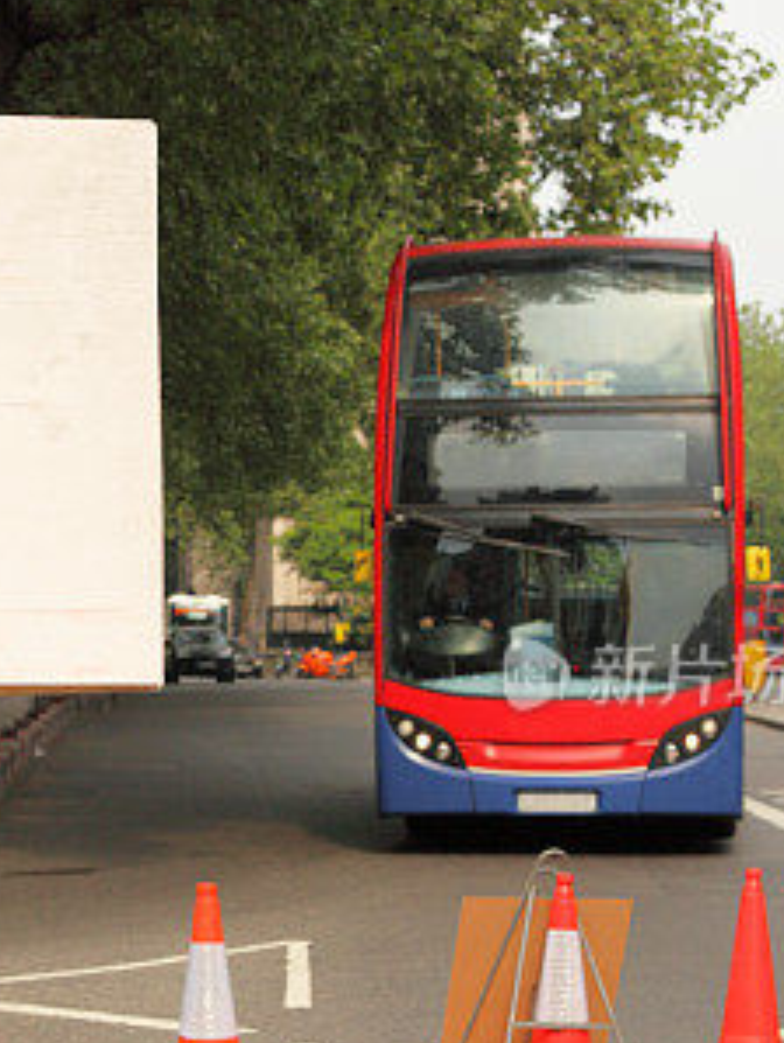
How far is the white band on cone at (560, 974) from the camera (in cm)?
1140.6
